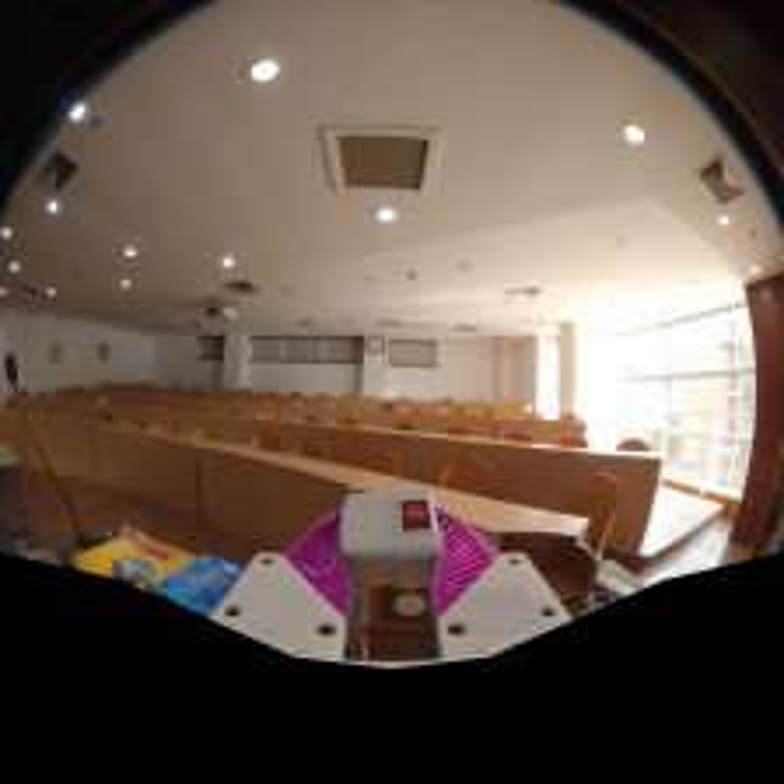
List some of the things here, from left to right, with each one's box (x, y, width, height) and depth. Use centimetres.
- wooden chair: [248, 434, 32, 18], 304.4 cm
- wooden chair: [290, 441, 36, 17], 283.0 cm
- framed picture: [368, 336, 17, 18], 696.2 cm
- wooden chair: [368, 452, 31, 24], 238.0 cm
- wooden chair: [441, 455, 53, 42], 229.7 cm
- wooden chair: [500, 472, 123, 144], 45.6 cm

